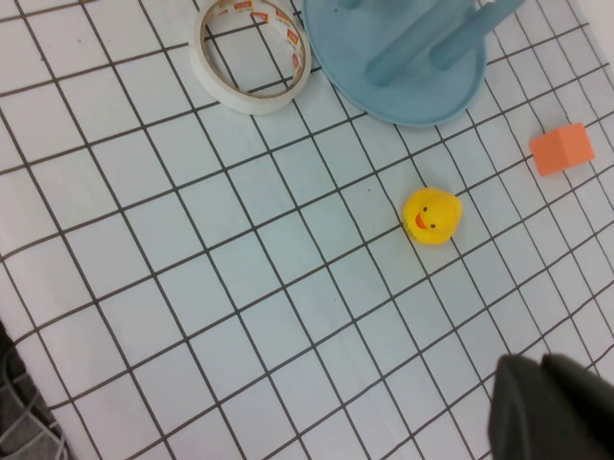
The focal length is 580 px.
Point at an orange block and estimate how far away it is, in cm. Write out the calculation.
Location: (563, 148)
Edge pixels: (554, 129), (568, 167)
Size in the image = sqrt((568 - 554)**2 + (167 - 129)**2) = 40 px
Real size ~ 3.7 cm
Depth = focal length * real size / size in the image = 580 * 3.7 / 40 = 53.6 cm
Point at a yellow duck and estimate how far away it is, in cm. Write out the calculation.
Location: (434, 211)
Edge pixels: (403, 207), (456, 225)
Size in the image = sqrt((456 - 403)**2 + (225 - 207)**2) = 56 px
Real size ~ 4.3 cm
Depth = focal length * real size / size in the image = 580 * 4.3 / 56 = 44.5 cm
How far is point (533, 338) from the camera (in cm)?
51.5
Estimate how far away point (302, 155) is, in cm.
45.3
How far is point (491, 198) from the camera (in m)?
0.527
